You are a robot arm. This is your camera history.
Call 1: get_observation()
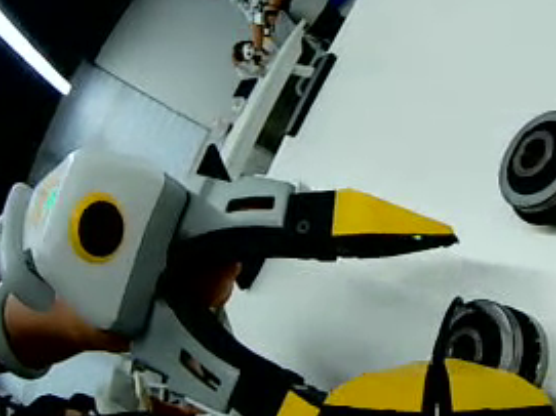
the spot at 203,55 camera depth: 4191 mm
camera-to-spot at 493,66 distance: 223 mm
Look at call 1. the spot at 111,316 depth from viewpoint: 176 mm
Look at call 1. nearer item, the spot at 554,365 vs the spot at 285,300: the spot at 554,365
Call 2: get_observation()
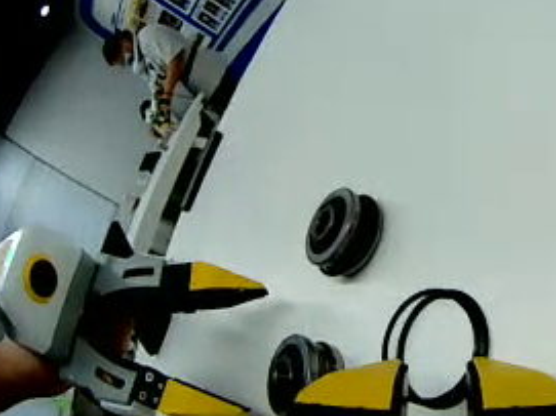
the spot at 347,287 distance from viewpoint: 209 mm
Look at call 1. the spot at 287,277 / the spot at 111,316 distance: 256 mm
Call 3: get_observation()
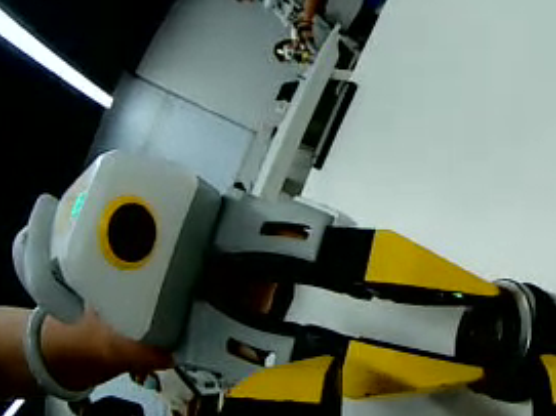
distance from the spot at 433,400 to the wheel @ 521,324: 82 mm
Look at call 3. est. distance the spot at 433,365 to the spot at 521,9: 229 mm
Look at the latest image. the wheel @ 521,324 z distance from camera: 115 mm
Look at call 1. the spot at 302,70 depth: 2102 mm
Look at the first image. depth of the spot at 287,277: 417 mm
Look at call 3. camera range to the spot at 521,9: 223 mm
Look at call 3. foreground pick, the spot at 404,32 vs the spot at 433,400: the spot at 433,400
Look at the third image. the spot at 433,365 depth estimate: 126 mm
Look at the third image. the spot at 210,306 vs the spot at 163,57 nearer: the spot at 210,306
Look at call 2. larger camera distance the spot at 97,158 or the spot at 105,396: the spot at 97,158
